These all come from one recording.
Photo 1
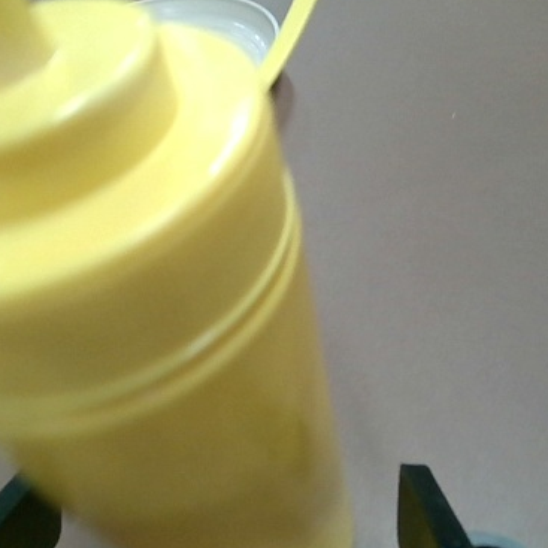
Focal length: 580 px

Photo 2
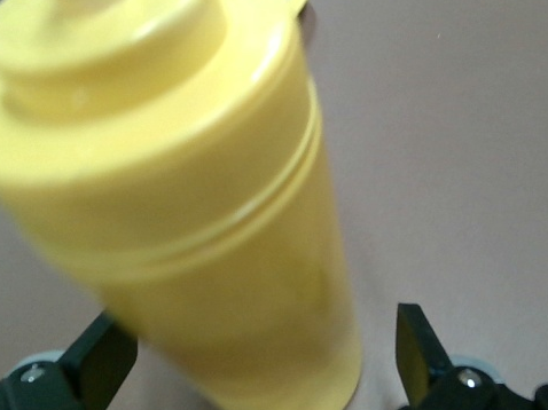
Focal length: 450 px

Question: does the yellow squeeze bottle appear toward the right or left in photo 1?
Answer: left

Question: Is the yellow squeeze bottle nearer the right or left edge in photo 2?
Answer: left

